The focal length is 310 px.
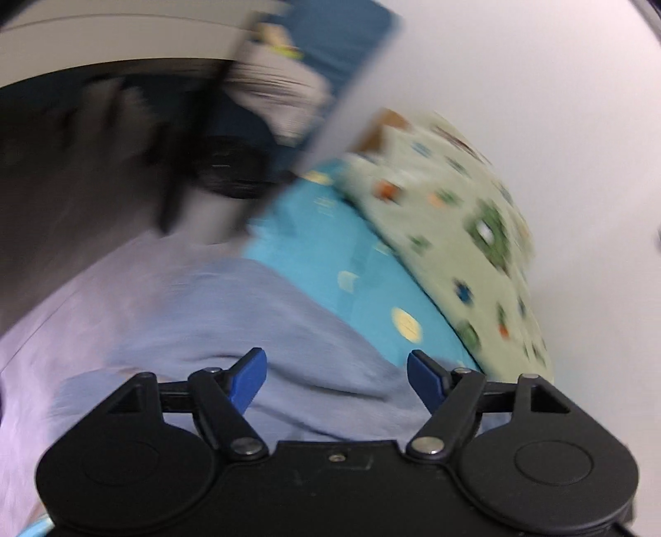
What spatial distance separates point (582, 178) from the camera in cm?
90.7

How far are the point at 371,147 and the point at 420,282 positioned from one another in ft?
1.944

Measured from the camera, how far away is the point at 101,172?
0.737 meters

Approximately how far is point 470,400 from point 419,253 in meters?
0.586

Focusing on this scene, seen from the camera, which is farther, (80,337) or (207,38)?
(80,337)

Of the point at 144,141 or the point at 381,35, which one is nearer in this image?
the point at 381,35

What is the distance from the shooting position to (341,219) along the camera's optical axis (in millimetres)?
627

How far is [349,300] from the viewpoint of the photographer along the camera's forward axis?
1.608 ft

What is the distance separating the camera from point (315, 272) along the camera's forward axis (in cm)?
48.3

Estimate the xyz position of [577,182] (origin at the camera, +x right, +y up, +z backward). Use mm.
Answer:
(988, 409, -927)

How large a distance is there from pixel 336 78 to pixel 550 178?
3.013 ft

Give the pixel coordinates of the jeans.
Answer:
(289, 331)

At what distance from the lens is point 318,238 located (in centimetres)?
54.1

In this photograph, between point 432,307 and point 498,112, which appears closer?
point 432,307

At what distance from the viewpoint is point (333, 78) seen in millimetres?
914

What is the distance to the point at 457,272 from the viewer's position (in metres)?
0.653

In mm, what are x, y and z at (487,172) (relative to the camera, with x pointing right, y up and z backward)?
(445, 326, -793)

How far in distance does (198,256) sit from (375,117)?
2.673 feet
